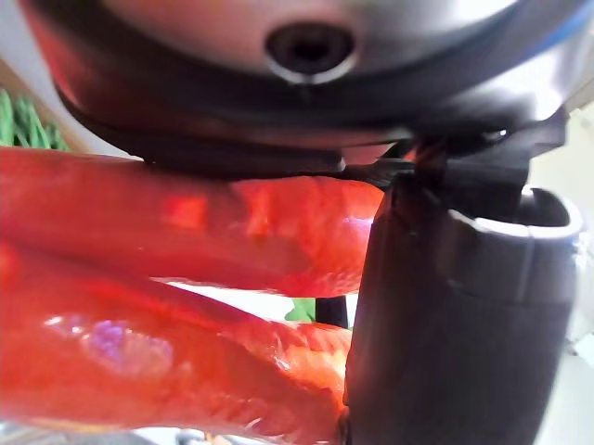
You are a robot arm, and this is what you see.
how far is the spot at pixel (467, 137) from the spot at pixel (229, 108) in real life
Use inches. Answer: roughly 1.8 inches
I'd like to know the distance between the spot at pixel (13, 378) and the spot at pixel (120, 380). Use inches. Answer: It's about 0.8 inches.
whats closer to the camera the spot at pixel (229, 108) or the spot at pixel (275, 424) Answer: It's the spot at pixel (229, 108).
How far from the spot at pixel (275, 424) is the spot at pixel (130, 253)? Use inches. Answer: It comes to 2.3 inches.
